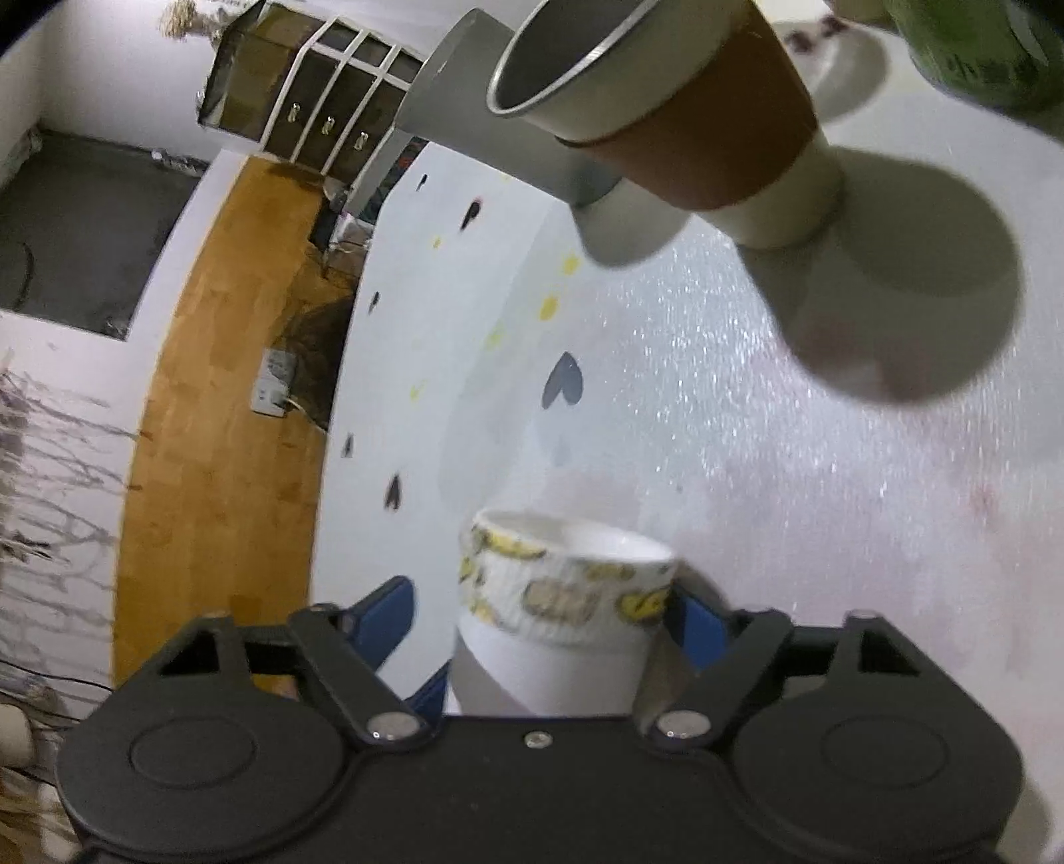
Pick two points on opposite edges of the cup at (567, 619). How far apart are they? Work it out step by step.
Real size ≈ 5.6 cm
Edge pixels: (462, 610), (657, 628)
Size in pixels = √((657 - 462)² + (628 - 610)²) = 196 px
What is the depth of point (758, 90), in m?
0.088
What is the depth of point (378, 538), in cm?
38.1
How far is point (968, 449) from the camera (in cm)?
9.4
